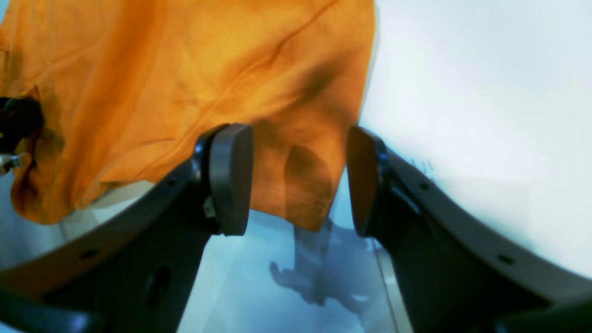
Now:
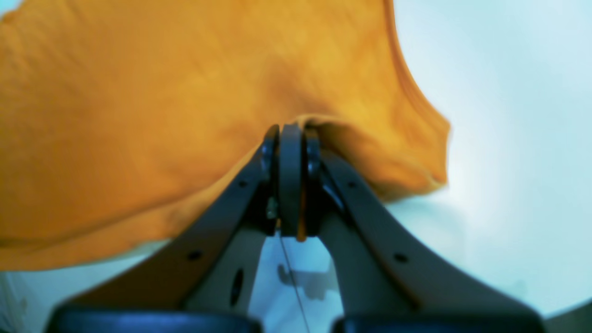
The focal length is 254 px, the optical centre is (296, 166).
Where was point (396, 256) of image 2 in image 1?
on the gripper
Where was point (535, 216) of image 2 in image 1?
out of view
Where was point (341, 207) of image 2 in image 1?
on the gripper
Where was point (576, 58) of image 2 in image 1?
out of view
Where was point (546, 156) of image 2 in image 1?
out of view
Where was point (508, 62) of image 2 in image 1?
out of view
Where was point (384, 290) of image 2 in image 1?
on the gripper
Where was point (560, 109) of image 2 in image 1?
out of view
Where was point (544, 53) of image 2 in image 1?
out of view
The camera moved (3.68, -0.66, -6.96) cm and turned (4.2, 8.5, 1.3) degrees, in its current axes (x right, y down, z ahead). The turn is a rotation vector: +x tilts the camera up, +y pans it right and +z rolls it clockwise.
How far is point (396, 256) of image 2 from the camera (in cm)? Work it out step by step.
Match in image 1: it moves with the camera, so can't triangulate
Depth: about 5.8 cm
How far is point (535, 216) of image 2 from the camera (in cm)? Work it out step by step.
Match in image 1: out of view, so can't triangulate
Depth: about 16.1 cm
